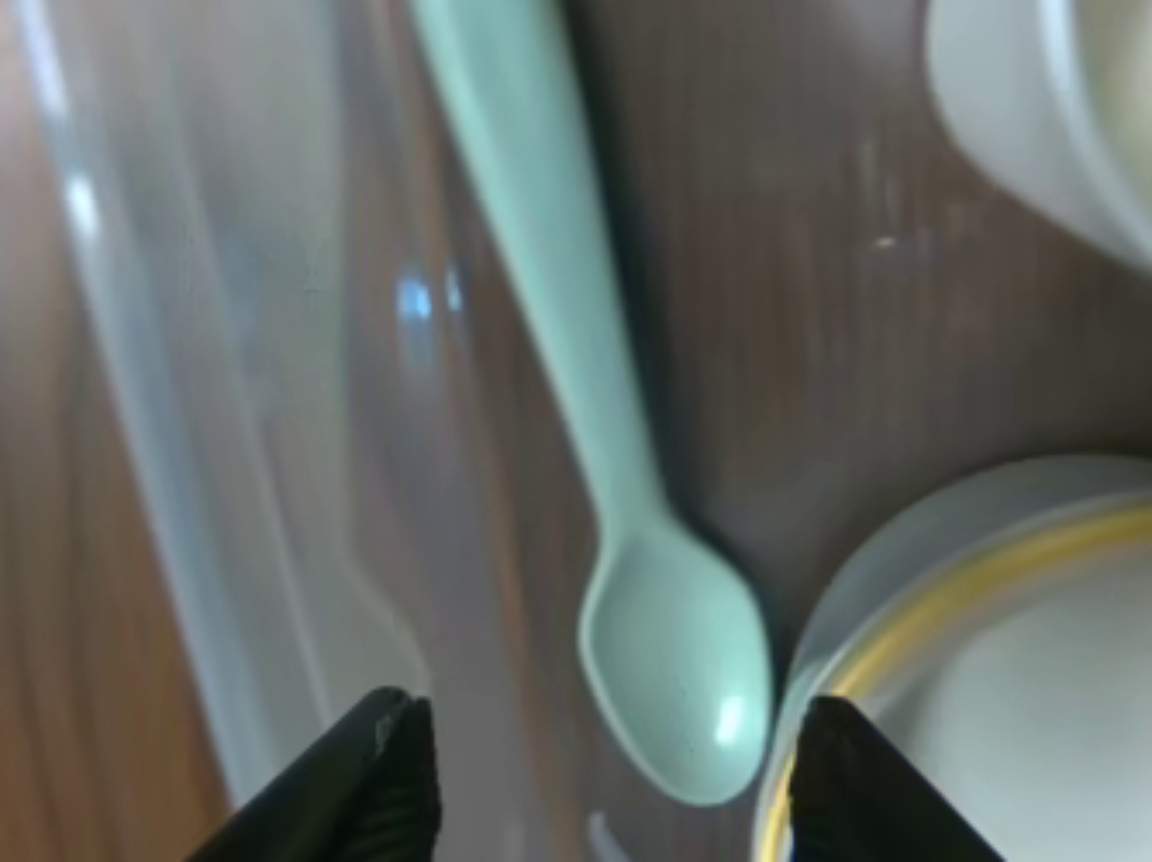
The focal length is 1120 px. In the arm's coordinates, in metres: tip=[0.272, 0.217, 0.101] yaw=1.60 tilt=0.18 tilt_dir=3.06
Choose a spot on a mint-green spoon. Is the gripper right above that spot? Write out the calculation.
Mint-green spoon: at (581, 349)
Where the gripper would land: (592, 428)
Offset right in the picture ≈ -0.003 m
Offset up in the picture ≈ 0.013 m
Picture right, in the arm's axes = (cos(yaw), sin(yaw)) = (cos(1.60), sin(1.60)) = (-0.029, 1.000)
Picture up, in the arm's axes = (-sin(yaw), cos(yaw)) = (-1.000, -0.029)
Move = offset right × picture right + offset up × picture up = -0.003 × (-0.029, 1.000) + 0.013 × (-1.000, -0.029) = (-0.013, -0.003) m
Goal = tip + move = (0.272, 0.217) + (-0.013, -0.003) = (0.259, 0.214) m
Distance to move = √((-0.013)² + (-0.003)²) = 0.013 m
Lined up (within 0.02 m)? 0.013 < 0.02, so yes
